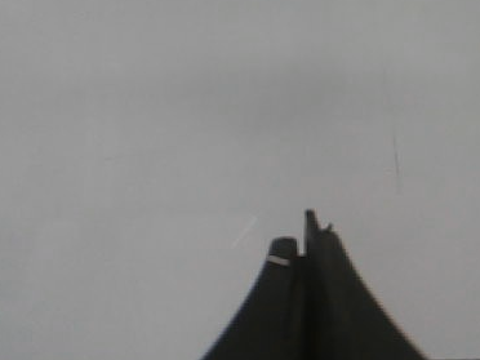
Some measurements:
Euclidean distance to the whiteboard @ (83,74) from fingertips	0.294 m
